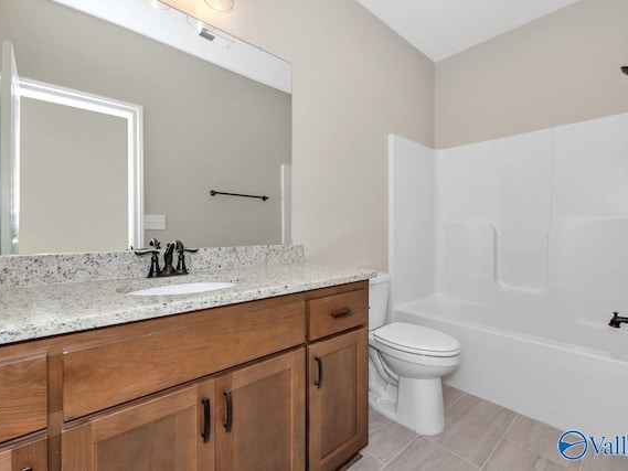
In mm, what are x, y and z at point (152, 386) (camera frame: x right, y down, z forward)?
(-399, 375, 757)

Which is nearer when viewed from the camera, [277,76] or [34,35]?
[34,35]

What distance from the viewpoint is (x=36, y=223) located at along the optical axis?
1.04m

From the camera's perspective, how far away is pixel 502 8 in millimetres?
2060

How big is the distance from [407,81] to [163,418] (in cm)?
264

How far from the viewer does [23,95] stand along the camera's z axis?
1.03 meters

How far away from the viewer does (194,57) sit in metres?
1.38

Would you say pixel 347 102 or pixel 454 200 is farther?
pixel 454 200

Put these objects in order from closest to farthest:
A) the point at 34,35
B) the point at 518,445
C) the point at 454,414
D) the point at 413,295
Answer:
the point at 34,35 < the point at 518,445 < the point at 454,414 < the point at 413,295

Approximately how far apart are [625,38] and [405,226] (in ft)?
5.77

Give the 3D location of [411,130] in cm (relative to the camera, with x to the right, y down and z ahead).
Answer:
(80, -86, 247)

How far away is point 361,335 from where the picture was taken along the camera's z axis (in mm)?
1308

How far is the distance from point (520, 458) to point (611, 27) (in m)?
2.59

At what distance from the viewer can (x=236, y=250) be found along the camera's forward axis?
57.9 inches

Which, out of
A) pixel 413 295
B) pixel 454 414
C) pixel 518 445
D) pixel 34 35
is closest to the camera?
pixel 34 35

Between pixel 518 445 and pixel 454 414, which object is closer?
pixel 518 445

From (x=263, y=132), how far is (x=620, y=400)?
218 cm

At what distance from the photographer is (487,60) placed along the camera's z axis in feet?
7.95

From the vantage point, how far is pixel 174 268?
1270 mm

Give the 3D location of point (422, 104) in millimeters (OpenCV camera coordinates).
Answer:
(933, -1132, 2592)

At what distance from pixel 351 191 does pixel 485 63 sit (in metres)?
1.65

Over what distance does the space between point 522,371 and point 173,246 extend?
77.3 inches

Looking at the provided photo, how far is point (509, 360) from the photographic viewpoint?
176cm
